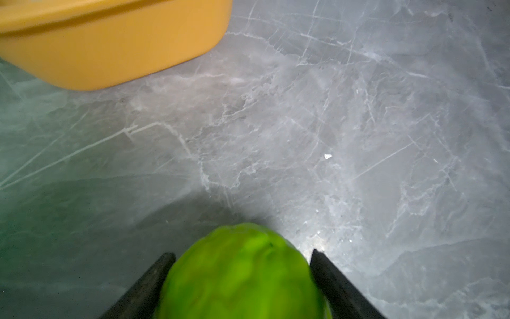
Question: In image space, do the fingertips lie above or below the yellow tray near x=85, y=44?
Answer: below

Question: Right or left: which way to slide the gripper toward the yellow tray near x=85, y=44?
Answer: left

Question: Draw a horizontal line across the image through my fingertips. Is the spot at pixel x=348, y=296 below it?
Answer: yes

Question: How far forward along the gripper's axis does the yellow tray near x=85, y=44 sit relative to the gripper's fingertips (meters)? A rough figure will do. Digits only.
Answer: 0.04

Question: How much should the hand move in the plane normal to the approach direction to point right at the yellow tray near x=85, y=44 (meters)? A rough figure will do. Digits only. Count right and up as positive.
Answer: (-0.08, 0.10)

